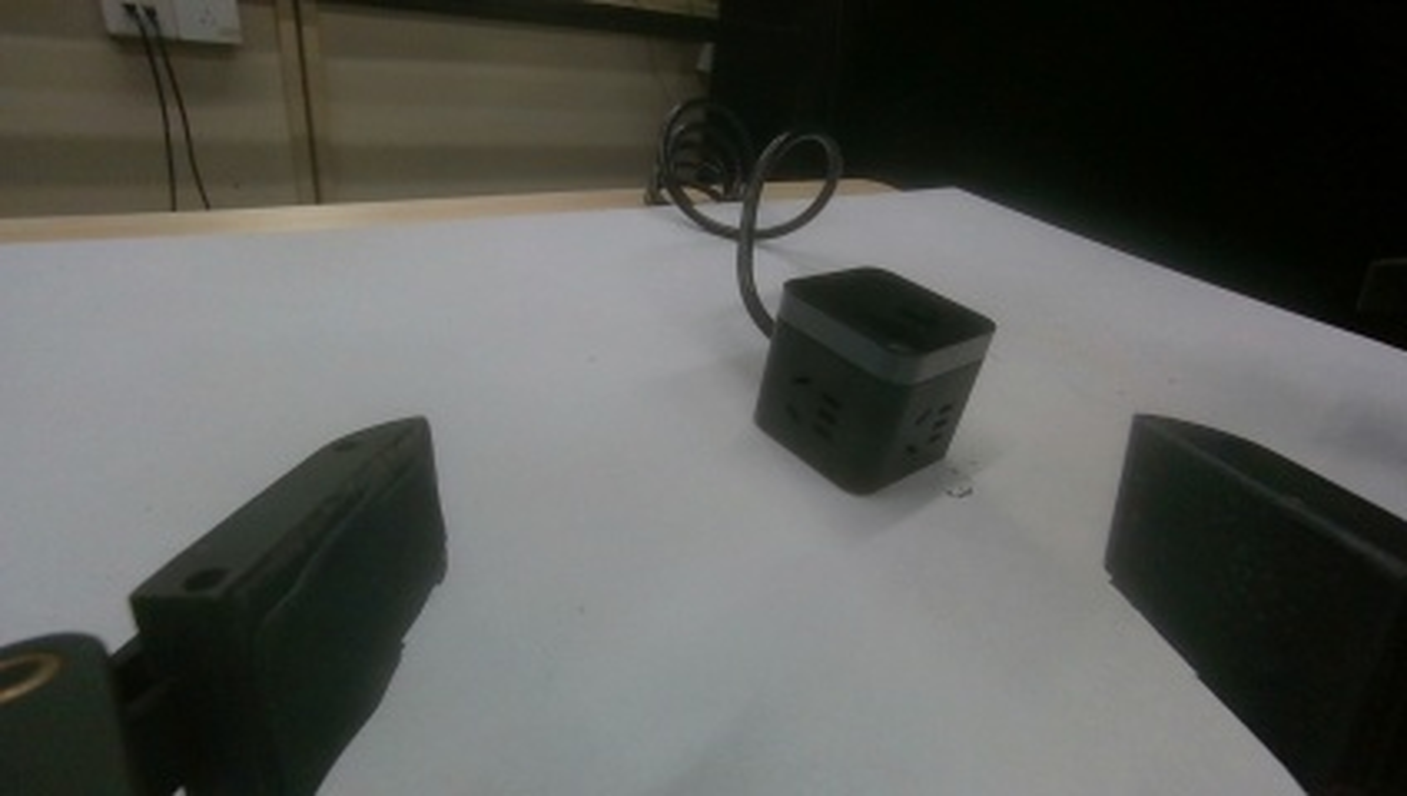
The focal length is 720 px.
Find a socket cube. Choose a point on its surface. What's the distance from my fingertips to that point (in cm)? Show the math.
Where the fingertips would meet: pixel (765, 446), depth ~ 11.4 cm
Socket cube: pixel (871, 379), depth ~ 22.8 cm
Ahead = object depth - fingertip depth = 22.8 - 11.4 = 11.4 cm
Right of the fingertips ~ 4.3 cm
Down from the fingertips ~ -1.3 cm
Distance = sqrt(ahead**2 + right**2 + down**2) = sqrt(11.4**2 + 4.3**2 + (-1.3)**2) = 12.3 cm
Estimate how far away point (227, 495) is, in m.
0.20
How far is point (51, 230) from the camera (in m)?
0.40
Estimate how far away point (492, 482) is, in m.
0.22
